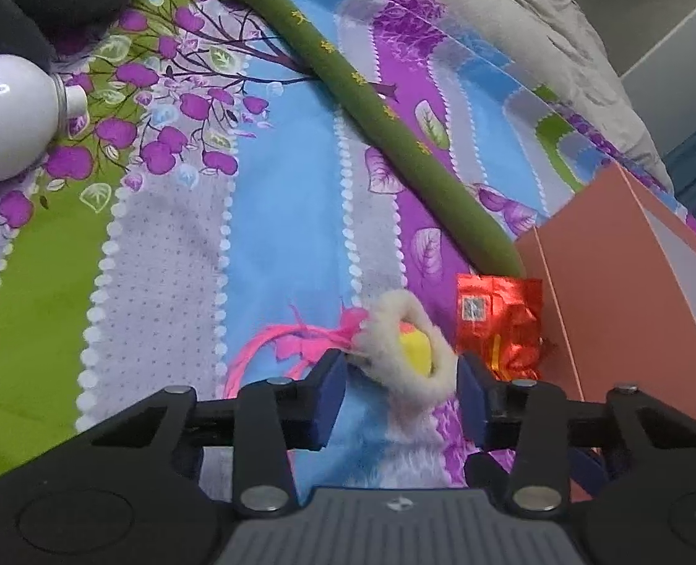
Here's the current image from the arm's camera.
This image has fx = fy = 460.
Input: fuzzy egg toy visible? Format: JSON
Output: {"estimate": true}
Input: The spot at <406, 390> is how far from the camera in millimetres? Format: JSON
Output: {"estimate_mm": 202}
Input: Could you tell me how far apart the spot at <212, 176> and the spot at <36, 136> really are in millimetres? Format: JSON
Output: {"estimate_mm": 99}
